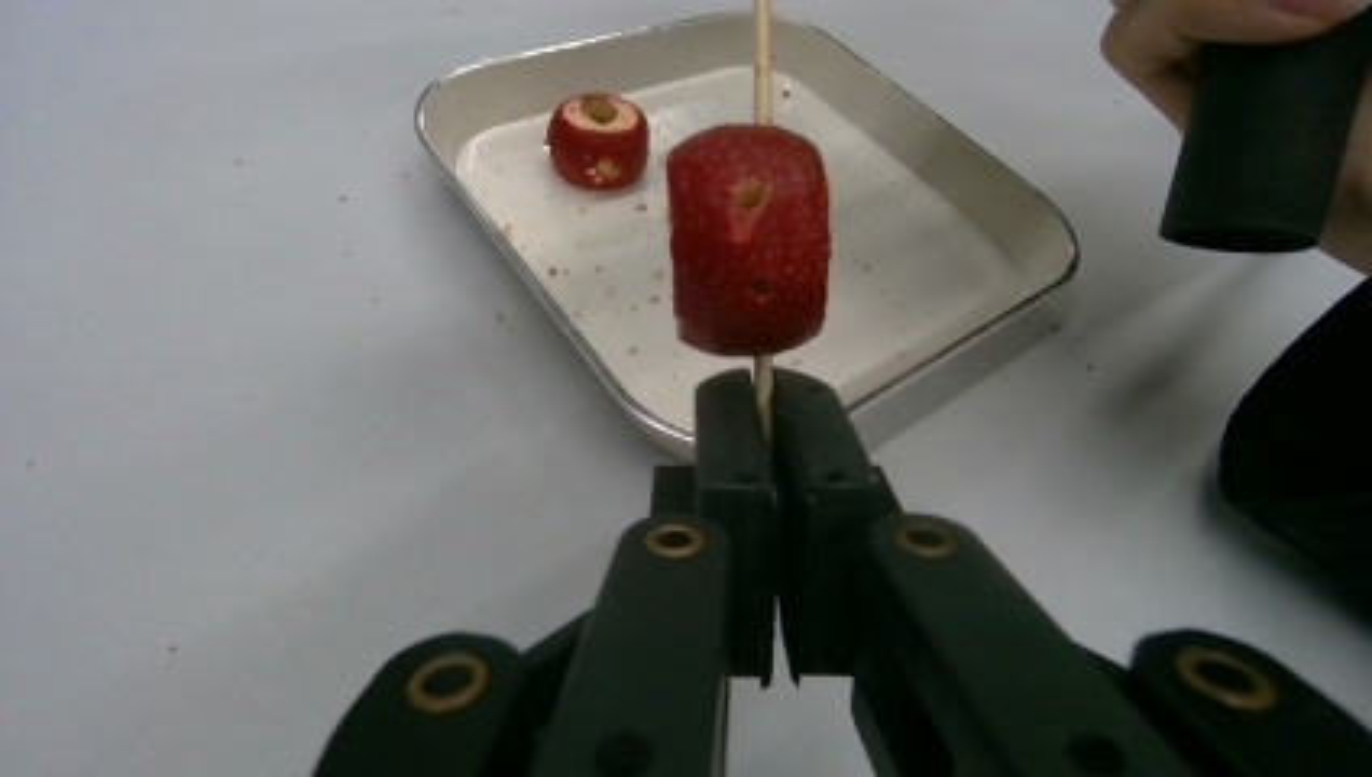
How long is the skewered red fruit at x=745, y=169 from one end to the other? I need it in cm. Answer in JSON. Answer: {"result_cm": 2.7}
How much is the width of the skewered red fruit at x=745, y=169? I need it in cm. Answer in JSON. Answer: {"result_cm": 1.8}
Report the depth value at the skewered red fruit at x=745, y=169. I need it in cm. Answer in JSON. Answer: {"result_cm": 8.1}
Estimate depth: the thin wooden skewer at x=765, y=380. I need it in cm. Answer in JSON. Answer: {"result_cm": 9.4}
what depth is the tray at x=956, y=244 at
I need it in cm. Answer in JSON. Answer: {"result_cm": 21.5}
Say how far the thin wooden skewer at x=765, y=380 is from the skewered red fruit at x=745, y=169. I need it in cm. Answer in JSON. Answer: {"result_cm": 2.8}
